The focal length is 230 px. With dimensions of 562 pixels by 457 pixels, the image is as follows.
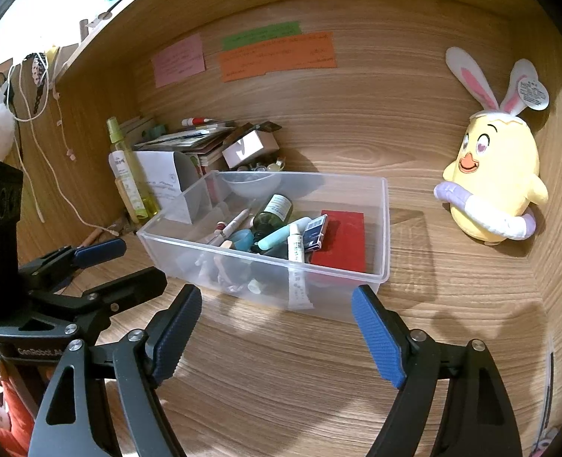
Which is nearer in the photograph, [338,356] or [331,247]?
[338,356]

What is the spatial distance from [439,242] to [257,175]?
0.880 ft

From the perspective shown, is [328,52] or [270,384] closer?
[270,384]

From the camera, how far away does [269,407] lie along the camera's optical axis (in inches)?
5.61

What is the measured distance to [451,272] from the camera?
21.4 cm

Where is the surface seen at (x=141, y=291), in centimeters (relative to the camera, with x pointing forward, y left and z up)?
(11.1, 7.9, -3.6)

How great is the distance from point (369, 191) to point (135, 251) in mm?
372

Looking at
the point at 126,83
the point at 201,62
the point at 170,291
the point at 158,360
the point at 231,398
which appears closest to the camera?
the point at 158,360

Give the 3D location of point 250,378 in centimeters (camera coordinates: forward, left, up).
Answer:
(16.5, 2.5, -12.7)

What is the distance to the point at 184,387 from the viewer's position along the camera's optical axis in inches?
6.22

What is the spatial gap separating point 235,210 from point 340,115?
9.24 inches

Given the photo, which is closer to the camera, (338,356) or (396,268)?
(338,356)

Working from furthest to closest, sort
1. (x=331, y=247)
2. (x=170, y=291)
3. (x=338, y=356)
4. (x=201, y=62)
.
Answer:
(x=201, y=62)
(x=170, y=291)
(x=331, y=247)
(x=338, y=356)

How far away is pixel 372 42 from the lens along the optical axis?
0.795 feet

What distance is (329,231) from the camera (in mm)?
258

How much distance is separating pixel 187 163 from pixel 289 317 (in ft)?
0.90

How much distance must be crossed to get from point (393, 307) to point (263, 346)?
130mm

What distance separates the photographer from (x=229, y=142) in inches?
13.34

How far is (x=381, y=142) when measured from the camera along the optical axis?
13.34 inches

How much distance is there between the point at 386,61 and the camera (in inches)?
9.99

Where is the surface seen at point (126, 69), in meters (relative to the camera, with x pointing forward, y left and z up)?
(0.372, 0.377, 0.394)

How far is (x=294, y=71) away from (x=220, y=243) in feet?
0.97

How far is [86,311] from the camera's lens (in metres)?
0.08
